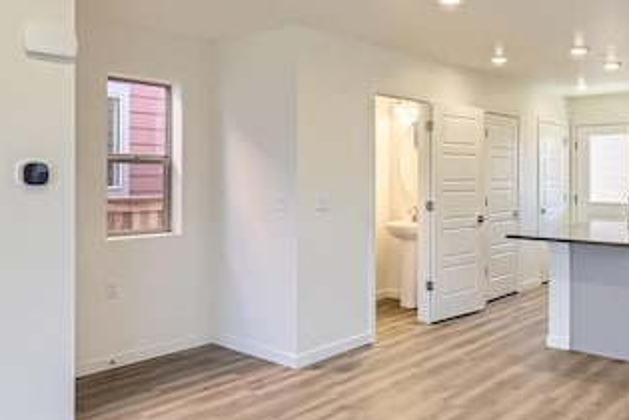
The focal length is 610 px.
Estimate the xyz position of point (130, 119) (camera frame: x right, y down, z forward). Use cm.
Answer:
(-132, -69, 478)

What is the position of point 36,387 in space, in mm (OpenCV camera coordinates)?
(-1249, 803, 3140)

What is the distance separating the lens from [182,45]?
15.8ft

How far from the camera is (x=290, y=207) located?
4421 millimetres

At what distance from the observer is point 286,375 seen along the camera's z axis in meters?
4.31

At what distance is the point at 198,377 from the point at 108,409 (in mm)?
639

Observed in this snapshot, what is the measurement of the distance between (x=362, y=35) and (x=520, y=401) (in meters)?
2.76

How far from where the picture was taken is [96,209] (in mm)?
4490

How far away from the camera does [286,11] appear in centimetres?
395

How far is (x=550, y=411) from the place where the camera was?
11.3 feet

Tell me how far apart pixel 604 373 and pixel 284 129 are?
279cm

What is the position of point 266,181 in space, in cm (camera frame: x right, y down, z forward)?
(-33, -22, 459)

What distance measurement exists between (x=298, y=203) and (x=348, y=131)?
74 cm

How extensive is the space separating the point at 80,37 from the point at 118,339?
82.0 inches

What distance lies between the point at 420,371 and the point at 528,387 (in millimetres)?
756

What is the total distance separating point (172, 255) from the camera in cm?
488

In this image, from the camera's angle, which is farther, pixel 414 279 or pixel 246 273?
pixel 414 279

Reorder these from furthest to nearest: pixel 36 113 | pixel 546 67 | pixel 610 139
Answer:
pixel 610 139 > pixel 546 67 > pixel 36 113

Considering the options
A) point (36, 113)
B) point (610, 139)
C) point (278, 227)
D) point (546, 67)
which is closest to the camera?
point (36, 113)

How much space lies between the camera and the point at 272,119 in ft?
14.8

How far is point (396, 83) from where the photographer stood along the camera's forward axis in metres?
5.06

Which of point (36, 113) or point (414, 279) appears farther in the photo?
point (414, 279)
